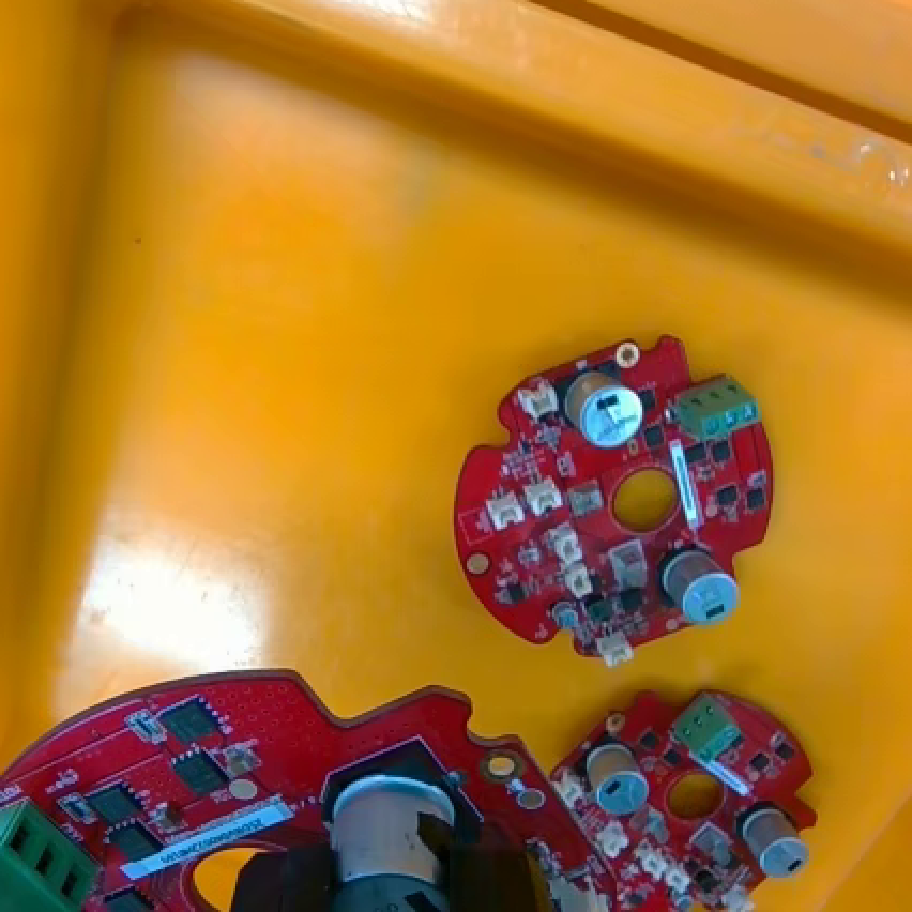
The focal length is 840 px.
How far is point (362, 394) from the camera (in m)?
0.232
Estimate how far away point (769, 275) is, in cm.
21.4
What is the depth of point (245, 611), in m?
0.263
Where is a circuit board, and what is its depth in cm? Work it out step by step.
Position in the image: (542, 532)
Endpoints: (502, 620), (711, 379)
Size in the image = sqrt((711 - 502)^2 + (620 - 379)^2) = 319 px
True size ≈ 8.8 cm
Distance from the camera = focal length * true size / size in the image = 840 * 8.8 / 319 = 23.2 cm
